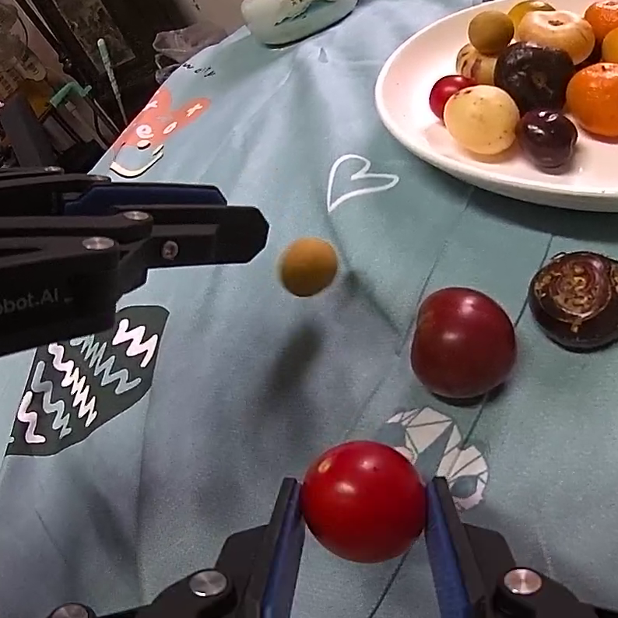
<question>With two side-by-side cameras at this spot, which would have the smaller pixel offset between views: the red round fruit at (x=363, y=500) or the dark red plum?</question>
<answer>The dark red plum</answer>
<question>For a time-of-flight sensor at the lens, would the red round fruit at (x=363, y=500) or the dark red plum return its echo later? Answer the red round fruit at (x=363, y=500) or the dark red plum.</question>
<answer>The dark red plum</answer>
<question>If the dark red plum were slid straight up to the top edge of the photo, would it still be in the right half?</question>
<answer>Yes</answer>
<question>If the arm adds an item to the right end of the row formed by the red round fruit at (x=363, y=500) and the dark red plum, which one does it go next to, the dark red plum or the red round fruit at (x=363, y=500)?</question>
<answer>The dark red plum</answer>
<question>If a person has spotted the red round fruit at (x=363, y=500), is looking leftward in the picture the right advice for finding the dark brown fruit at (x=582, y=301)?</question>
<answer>No</answer>
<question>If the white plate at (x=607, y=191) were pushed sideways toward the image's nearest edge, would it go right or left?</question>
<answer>Right</answer>
